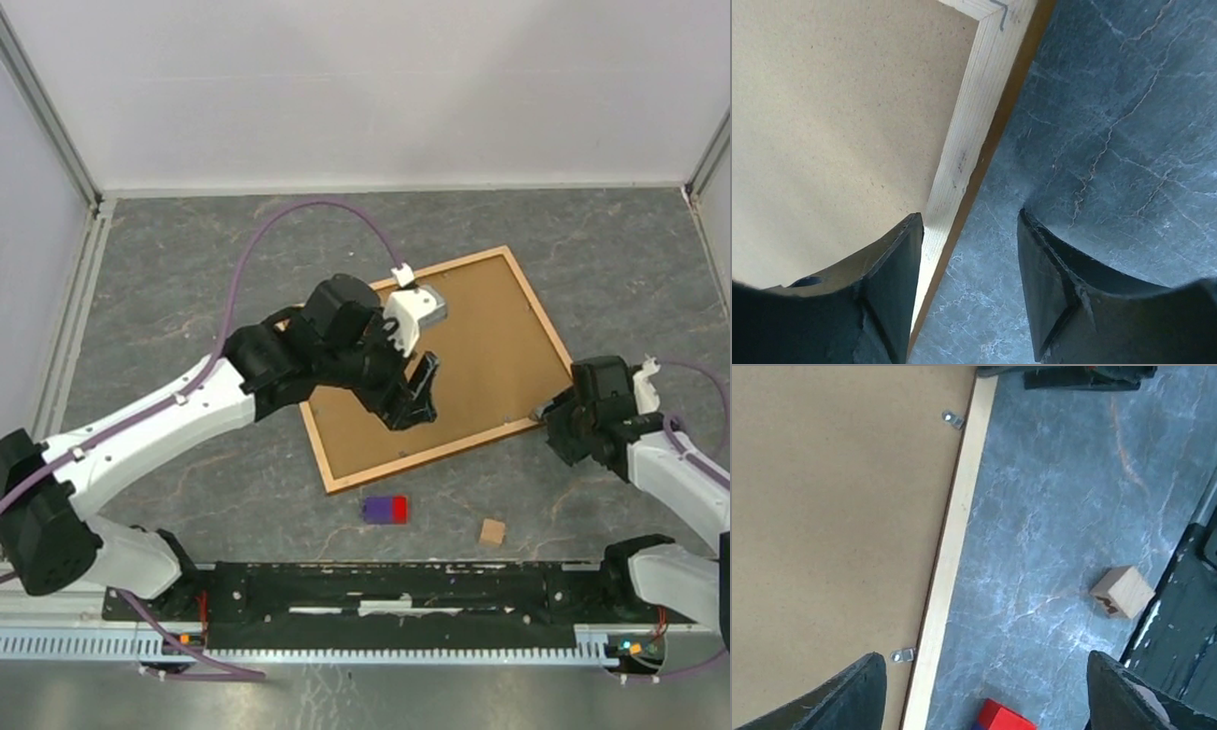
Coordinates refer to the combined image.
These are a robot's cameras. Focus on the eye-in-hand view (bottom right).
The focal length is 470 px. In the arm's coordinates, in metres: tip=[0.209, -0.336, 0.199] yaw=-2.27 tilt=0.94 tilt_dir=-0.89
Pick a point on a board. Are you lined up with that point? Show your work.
Board: pixel (743, 527)
Where the gripper would land if lowered vertically: (922, 641)
Gap right in the image ≈ -0.116 m
Gap up in the image ≈ 0.075 m
Image right, in the arm's axes = (cos(yaw), sin(yaw)) = (cos(-2.27), sin(-2.27)) = (-0.644, -0.765)
Image up, in the arm's axes = (-sin(yaw), cos(yaw)) = (0.765, -0.644)
Move = gap right · image right + gap up · image up = -0.116 · (-0.644, -0.765) + 0.075 · (0.765, -0.644) = (0.132, 0.040) m
New position = tip + move = (0.209, -0.336) + (0.132, 0.040) = (0.341, -0.296) m
Distance to move = √(0.132² + 0.040²) = 0.138 m
Lined up (within 0.02 m)? 0.138 ≥ 0.02, so no
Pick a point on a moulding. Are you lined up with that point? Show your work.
Moulding: pixel (942, 576)
Where the gripper would land if lowered vertically: (922, 641)
Gap right in the image ≈ 0.013 m
Gap up in the image ≈ 0.045 m
Image right, in the arm's axes = (cos(yaw), sin(yaw)) = (cos(-2.27), sin(-2.27)) = (-0.644, -0.765)
Image up, in the arm's axes = (-sin(yaw), cos(yaw)) = (0.765, -0.644)
Move = gap right · image right + gap up · image up = 0.013 · (-0.644, -0.765) + 0.045 · (0.765, -0.644) = (0.026, -0.039) m
New position = tip + move = (0.209, -0.336) + (0.026, -0.039) = (0.235, -0.375) m
Distance to move = √(0.026² + (-0.039)²) = 0.047 m
Lined up (within 0.02 m)? 0.047 ≥ 0.02, so no
